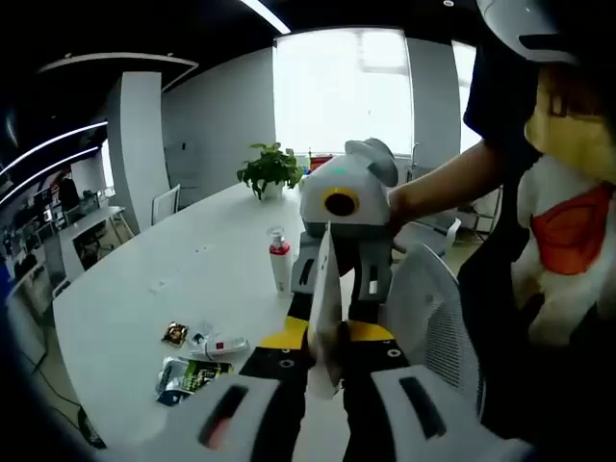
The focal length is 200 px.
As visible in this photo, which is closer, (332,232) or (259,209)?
(332,232)

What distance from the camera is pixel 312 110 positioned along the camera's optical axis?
2.30 meters

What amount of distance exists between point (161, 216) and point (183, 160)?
252.8 cm

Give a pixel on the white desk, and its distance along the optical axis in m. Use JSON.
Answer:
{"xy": [144, 298], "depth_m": 0.421}

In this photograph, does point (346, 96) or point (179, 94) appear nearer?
point (346, 96)

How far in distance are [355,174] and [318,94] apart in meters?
2.66

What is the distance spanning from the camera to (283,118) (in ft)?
7.98

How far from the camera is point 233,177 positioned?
113.35 inches

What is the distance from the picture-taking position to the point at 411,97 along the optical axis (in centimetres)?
186.3

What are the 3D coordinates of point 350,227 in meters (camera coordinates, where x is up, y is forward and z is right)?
(0.002, 0.170, 0.033)

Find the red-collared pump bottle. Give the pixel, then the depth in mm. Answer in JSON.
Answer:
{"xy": [278, 263], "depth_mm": 425}

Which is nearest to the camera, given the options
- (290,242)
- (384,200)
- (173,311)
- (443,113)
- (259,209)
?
(384,200)

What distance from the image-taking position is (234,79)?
223.9 centimetres

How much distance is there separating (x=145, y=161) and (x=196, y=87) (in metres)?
1.55

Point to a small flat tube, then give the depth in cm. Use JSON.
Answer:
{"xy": [223, 345], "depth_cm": 30.6}

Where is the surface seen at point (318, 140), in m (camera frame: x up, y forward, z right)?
(1.167, 2.455, 0.087)

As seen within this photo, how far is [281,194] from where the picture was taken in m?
1.24

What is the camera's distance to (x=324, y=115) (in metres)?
2.30

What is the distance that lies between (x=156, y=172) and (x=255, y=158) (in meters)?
1.55

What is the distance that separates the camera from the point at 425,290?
313mm
